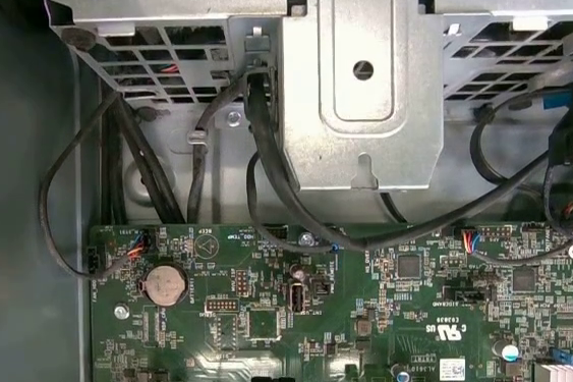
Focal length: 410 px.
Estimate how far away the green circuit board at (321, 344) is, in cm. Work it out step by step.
Real span ~ 23.3 cm
Endpoints: (91, 334), (549, 354)
Span in pixels = sqrt((549 - 91)**2 + (354 - 334)**2) = 458 px
Depth = focal length * real span / span in pixels = 410 * 23.3 / 458 = 20.9 cm
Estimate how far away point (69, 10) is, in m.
0.127
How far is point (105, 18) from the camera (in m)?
0.125
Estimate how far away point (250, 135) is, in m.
0.217
